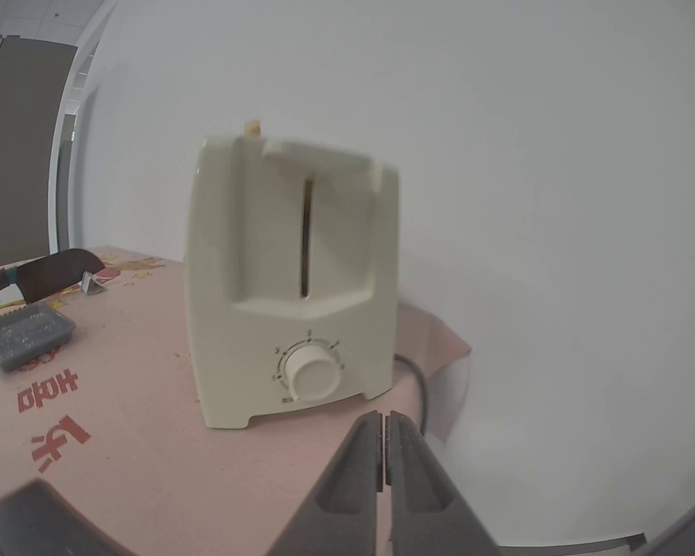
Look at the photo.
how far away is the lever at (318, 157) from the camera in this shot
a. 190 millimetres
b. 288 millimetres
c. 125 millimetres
c
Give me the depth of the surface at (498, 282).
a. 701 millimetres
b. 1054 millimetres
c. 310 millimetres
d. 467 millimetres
c
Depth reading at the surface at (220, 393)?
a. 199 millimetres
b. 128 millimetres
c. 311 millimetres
b
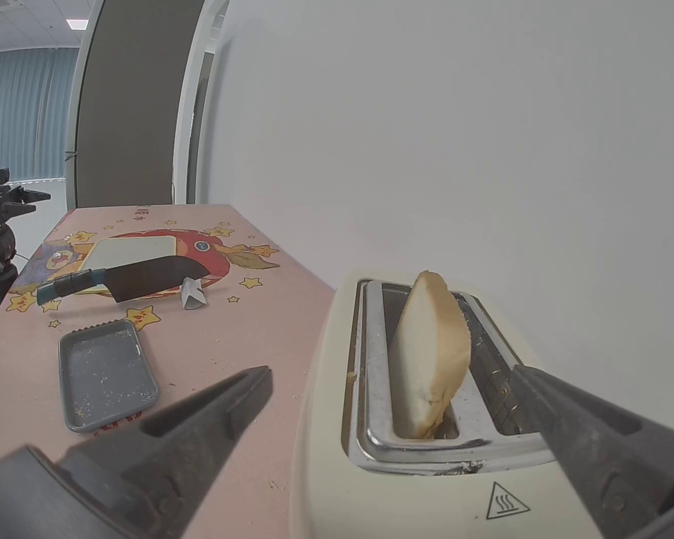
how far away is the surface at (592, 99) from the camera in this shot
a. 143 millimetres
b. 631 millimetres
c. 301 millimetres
a
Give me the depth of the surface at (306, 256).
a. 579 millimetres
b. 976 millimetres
a
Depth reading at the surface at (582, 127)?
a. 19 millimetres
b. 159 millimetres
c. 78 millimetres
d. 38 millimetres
b
